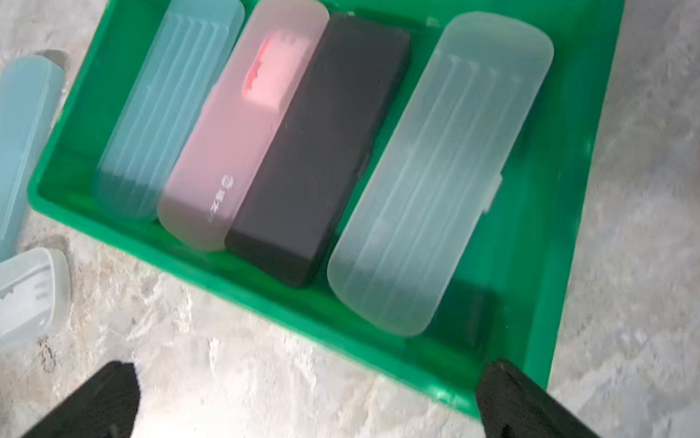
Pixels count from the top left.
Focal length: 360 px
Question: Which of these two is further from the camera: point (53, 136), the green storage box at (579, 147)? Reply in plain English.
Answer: That's point (53, 136).

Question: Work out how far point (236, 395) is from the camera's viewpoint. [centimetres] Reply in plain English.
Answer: Around 27.5 cm.

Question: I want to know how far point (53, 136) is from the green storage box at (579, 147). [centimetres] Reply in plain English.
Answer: 37.7 cm

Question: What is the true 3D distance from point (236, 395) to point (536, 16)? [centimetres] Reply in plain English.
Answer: Roughly 33.5 cm.

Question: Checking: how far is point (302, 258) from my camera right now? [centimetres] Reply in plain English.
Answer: Close to 25.9 cm.

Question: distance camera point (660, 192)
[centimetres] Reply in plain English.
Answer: Maybe 25.3 cm.

